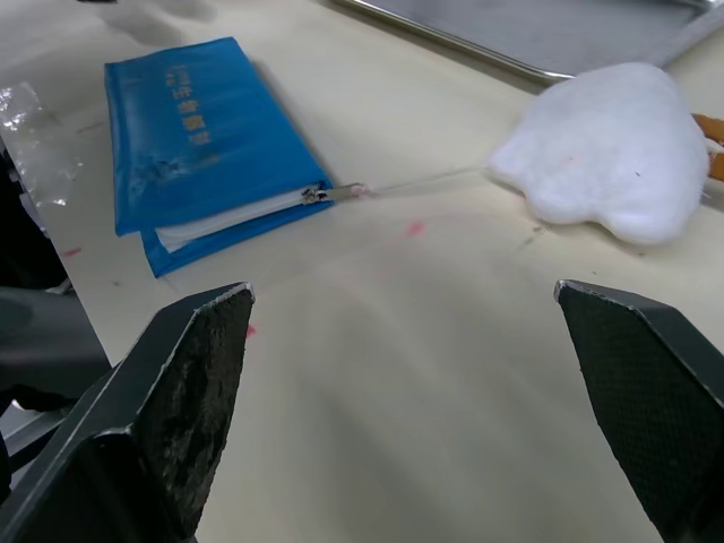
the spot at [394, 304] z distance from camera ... 17 centimeters
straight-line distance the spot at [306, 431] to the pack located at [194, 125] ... 16 centimeters
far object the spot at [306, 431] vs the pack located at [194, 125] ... The pack located at [194, 125]
